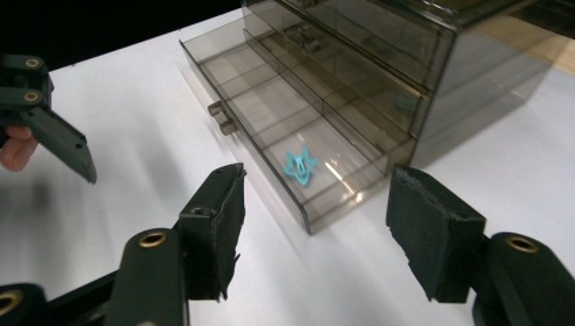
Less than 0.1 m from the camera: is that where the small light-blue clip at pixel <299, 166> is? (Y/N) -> N
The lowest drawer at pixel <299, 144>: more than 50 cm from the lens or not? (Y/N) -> N
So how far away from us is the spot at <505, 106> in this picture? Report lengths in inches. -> 8.4 in
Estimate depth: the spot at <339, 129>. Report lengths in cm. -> 23.3 cm
